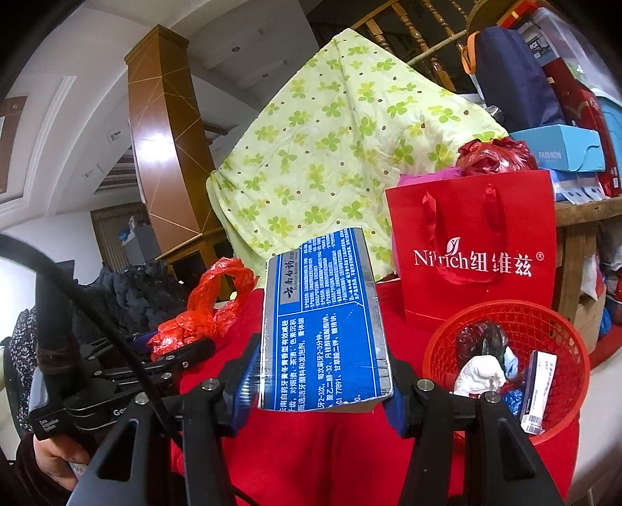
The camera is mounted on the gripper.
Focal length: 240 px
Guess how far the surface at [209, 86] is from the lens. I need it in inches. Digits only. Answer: 81.5
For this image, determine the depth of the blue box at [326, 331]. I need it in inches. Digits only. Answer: 3.8
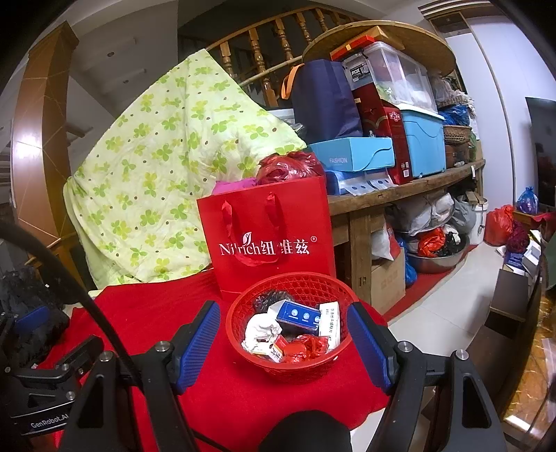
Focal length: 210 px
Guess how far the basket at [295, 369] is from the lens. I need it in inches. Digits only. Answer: 10.3
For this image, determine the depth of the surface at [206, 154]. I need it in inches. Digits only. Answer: 34.8
